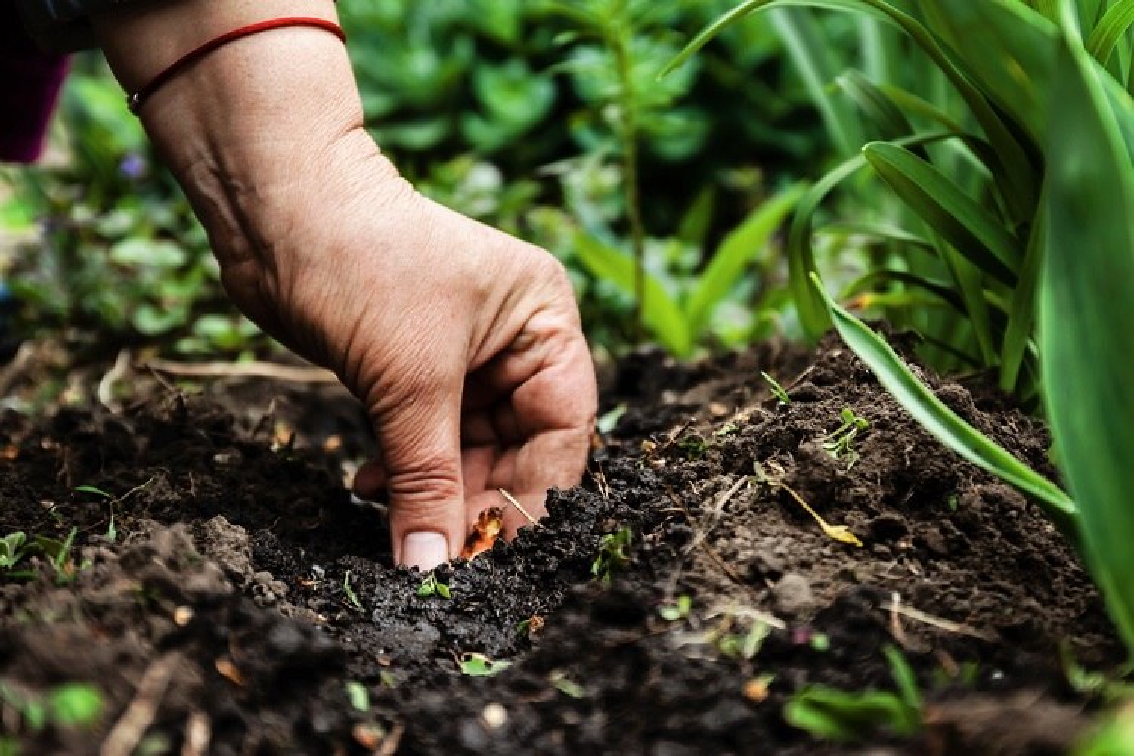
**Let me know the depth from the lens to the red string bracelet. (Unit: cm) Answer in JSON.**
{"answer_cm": 50.2}

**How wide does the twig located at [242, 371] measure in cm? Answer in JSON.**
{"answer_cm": 0.6}

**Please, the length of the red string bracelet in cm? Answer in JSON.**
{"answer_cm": 6.8}

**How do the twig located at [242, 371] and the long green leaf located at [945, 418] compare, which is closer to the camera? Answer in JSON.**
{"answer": "long green leaf"}

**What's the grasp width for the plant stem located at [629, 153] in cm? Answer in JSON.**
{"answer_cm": 0.5}

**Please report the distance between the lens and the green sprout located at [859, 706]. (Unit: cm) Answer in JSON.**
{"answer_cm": 39.6}

